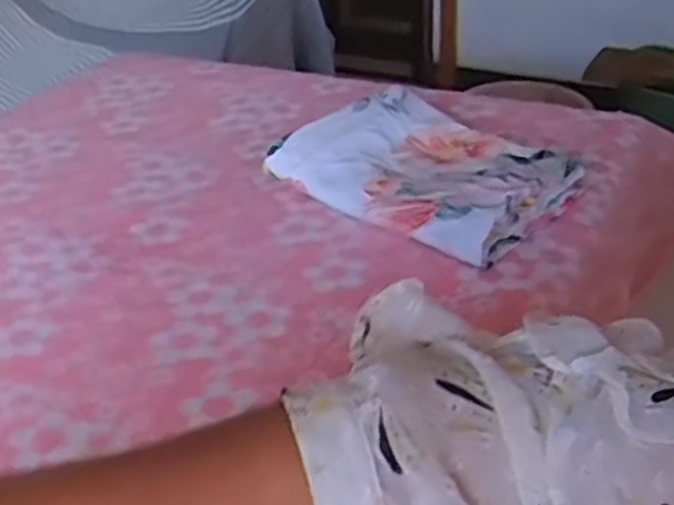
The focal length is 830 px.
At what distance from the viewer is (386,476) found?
309mm

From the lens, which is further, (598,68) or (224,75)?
(598,68)

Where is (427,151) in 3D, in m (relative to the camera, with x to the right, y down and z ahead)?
(0.075, -0.084, 0.689)

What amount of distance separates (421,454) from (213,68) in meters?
0.72

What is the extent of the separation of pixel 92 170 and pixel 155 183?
67mm

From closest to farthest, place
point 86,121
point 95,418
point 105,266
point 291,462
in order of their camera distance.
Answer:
point 291,462 < point 95,418 < point 105,266 < point 86,121

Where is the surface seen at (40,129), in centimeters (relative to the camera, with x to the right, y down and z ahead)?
(-29.3, -12.2, 82.4)

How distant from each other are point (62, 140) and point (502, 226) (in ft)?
1.46

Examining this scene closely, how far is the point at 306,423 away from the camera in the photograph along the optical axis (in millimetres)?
314

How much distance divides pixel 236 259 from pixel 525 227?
0.22 meters

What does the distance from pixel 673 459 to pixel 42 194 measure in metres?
0.58

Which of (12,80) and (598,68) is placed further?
(598,68)

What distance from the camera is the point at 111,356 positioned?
529mm

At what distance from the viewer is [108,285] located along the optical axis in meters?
0.59

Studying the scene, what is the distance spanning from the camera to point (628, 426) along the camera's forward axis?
0.965 feet

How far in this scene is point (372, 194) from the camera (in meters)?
0.64

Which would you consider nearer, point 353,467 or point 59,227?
point 353,467

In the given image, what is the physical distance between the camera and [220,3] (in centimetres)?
171.5

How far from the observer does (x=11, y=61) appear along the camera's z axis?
1.60m

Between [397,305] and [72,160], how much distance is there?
18.77 inches

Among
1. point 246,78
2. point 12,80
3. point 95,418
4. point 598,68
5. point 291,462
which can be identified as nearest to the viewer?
point 291,462

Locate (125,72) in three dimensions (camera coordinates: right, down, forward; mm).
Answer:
(-235, -200, 925)

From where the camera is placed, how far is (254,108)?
0.85 meters
